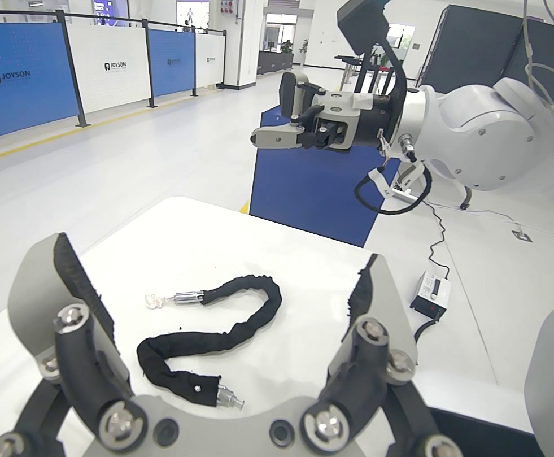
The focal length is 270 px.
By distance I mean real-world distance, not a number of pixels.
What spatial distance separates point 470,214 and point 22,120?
3.961 metres

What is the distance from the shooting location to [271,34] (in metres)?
6.177

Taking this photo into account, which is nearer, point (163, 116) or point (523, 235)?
point (523, 235)

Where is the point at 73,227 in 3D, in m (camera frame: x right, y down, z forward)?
(-1.184, -0.013, 1.389)

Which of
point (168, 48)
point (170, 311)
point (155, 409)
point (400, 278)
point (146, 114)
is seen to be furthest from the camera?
point (168, 48)

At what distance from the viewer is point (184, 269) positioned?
0.510 m

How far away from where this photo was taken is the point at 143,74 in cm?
347.3

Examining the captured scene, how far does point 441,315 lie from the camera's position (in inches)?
52.37

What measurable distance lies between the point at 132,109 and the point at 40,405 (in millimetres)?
4428

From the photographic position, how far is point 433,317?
4.417 feet

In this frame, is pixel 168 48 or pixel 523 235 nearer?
pixel 523 235

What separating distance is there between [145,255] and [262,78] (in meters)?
6.660

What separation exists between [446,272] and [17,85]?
3576mm

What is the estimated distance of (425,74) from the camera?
3.229 metres

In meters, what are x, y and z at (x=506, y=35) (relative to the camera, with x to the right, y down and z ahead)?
(2.195, -1.837, 2.787)

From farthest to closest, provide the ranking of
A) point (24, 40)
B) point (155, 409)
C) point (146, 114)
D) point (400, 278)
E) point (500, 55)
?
point (146, 114) → point (500, 55) → point (24, 40) → point (400, 278) → point (155, 409)

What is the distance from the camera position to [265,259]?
0.582m

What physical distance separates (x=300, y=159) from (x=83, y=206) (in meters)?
1.521

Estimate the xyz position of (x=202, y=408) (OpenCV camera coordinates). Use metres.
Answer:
(-0.090, 0.225, 0.311)

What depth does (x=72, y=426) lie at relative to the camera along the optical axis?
234 millimetres

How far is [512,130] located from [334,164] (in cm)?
54.2

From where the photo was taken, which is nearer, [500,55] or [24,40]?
[24,40]

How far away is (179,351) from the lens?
1.184 feet
